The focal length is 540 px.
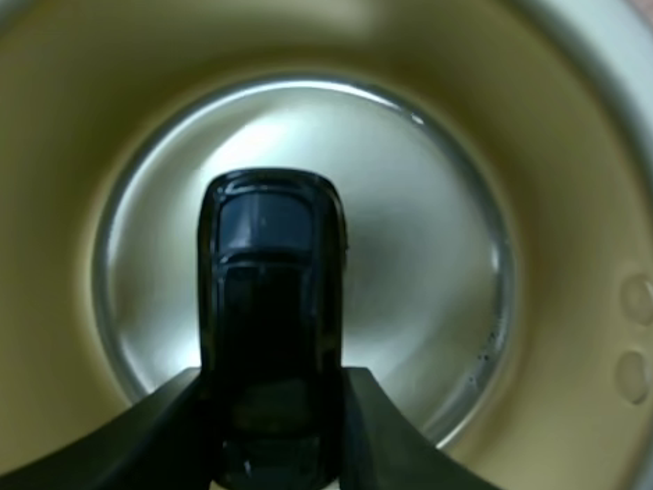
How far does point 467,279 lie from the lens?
153mm

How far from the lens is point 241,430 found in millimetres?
109

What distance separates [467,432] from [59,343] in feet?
0.387

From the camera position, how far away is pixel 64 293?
0.503 ft

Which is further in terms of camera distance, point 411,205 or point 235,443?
point 411,205

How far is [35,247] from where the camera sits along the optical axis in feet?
0.469

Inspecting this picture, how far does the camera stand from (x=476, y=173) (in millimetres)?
148

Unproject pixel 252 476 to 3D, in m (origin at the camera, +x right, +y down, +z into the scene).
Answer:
(-0.015, 0.048, 0.112)

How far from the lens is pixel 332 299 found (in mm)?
104

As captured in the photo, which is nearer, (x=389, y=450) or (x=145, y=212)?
(x=389, y=450)

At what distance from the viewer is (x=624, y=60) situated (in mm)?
81

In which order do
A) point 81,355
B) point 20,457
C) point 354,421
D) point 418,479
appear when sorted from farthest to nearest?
point 81,355
point 20,457
point 354,421
point 418,479

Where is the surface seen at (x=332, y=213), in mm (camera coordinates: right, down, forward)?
(1, -6, 103)

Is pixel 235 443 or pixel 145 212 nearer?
pixel 235 443

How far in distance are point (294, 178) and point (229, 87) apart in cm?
6.4

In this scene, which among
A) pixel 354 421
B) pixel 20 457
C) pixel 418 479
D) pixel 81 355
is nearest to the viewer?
pixel 418 479

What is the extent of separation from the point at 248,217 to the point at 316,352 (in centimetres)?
2.9

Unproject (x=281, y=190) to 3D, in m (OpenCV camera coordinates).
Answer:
(-0.008, -0.010, 0.100)

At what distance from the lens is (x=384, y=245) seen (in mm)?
155

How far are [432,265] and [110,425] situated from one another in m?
0.095

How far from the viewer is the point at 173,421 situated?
0.308 feet

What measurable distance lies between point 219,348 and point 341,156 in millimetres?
71

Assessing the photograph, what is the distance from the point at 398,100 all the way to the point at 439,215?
0.034 metres
